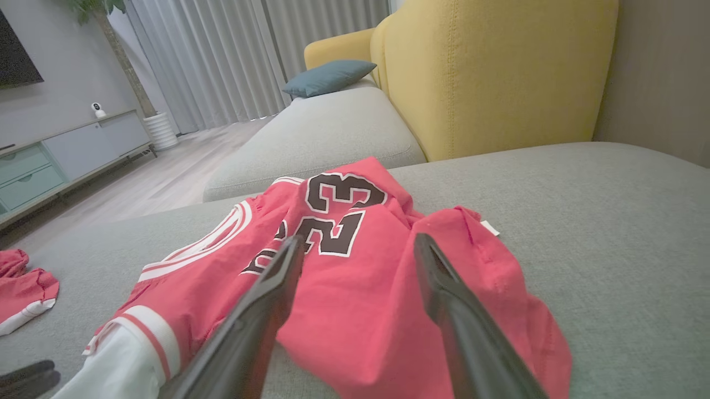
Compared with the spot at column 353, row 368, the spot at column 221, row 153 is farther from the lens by 87.4 inches.
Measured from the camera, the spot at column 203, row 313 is 7.7 inches away.
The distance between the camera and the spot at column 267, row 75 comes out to 134.3 inches.
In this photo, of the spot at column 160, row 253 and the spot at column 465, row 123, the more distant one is the spot at column 465, row 123.
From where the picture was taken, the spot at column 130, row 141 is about 99.1 inches away.
